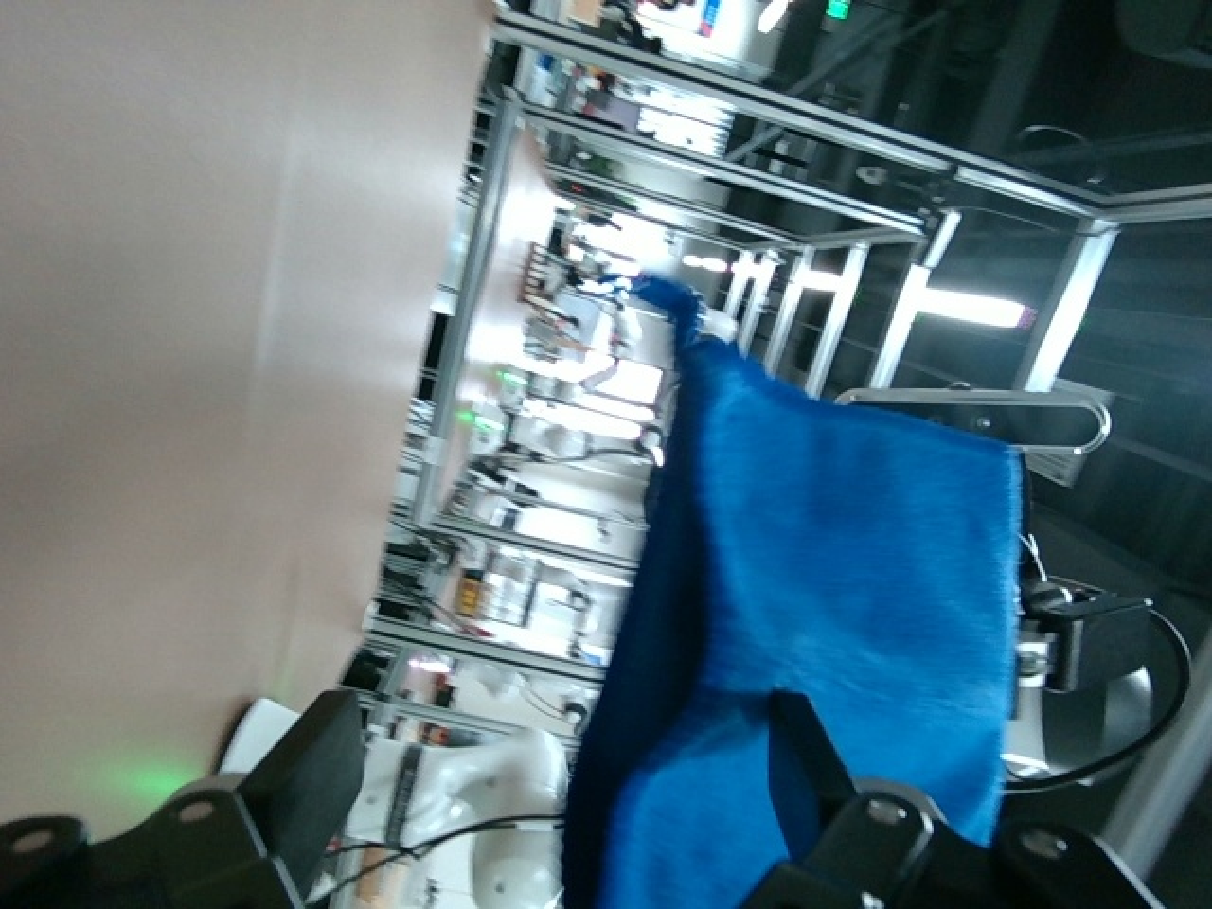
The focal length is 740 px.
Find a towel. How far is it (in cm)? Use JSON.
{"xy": [830, 553], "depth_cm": 17.7}
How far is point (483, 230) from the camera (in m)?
1.902
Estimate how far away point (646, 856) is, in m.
0.164
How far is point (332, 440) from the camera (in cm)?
92.7
